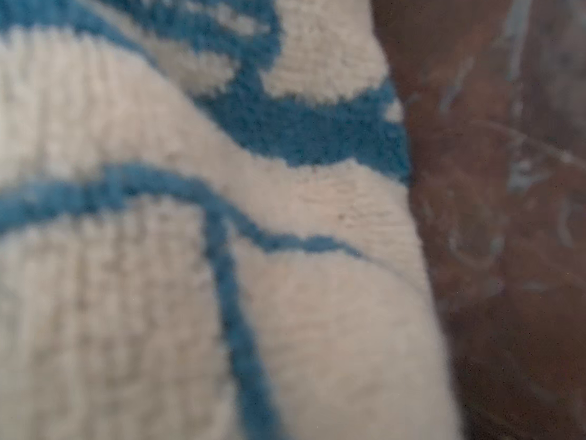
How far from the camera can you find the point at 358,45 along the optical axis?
76 millimetres

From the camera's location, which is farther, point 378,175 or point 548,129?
point 378,175

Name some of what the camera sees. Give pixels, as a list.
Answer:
- cream-and-blue towel (147, 266)

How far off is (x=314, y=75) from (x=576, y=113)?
1.69 inches

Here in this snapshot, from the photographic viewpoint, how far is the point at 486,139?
0.210ft

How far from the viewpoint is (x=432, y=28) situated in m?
0.069

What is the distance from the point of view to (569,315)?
0.188 ft

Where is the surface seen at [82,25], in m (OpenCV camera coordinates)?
(-0.032, -0.028, 0.050)

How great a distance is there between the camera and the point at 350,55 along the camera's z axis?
75mm

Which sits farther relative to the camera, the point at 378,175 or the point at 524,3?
the point at 378,175

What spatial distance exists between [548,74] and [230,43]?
2.02 inches

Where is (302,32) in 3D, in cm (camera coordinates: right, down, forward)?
(0.2, -3.5, 7.0)

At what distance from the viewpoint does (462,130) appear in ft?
0.220

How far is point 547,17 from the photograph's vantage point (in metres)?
0.056

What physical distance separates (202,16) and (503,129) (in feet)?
0.178

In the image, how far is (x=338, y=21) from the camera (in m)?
0.073

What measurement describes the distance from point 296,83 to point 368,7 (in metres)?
0.025
